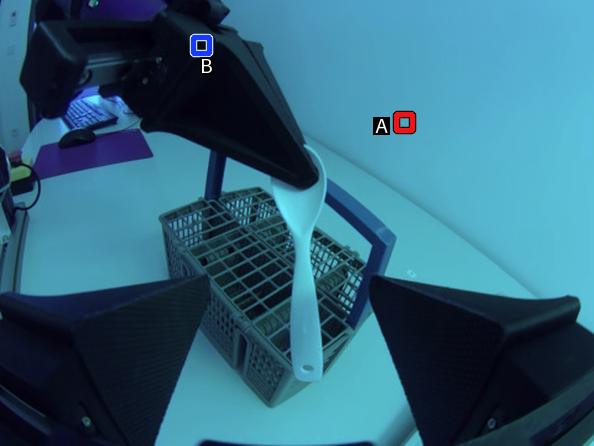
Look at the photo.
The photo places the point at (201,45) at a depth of 81 mm.
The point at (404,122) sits 700 mm from the camera.
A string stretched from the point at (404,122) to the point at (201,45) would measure 733 mm.
